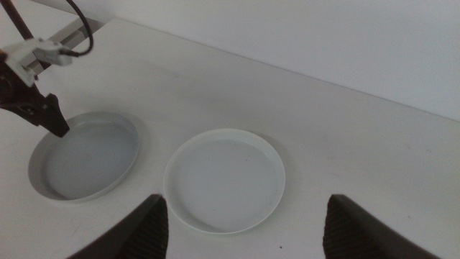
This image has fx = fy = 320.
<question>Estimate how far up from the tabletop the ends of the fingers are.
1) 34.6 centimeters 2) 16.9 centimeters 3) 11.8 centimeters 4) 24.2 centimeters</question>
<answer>1</answer>
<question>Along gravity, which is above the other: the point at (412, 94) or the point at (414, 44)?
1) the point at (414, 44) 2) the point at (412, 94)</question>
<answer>1</answer>
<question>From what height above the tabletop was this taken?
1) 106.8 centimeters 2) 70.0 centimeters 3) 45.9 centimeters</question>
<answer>3</answer>
